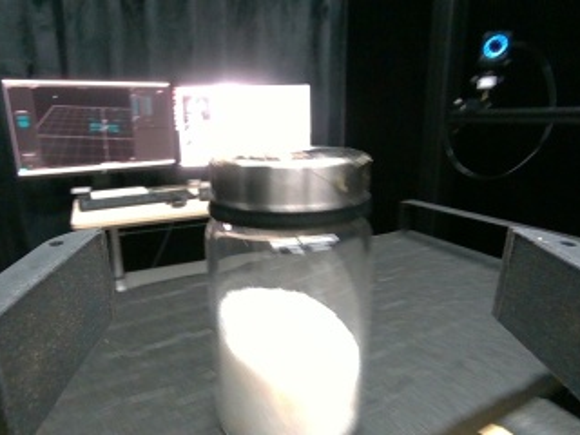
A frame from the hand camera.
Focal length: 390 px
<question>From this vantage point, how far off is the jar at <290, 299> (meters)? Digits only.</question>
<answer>0.129</answer>
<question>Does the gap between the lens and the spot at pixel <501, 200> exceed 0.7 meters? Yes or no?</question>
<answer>Yes</answer>
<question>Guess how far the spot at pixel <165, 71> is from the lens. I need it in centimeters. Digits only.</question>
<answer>194.6</answer>
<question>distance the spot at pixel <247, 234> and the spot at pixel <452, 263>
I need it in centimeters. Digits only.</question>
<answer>25.8</answer>
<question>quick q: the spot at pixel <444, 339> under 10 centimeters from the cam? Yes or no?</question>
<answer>No</answer>
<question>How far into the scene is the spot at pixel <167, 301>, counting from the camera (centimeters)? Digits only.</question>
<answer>26.6</answer>
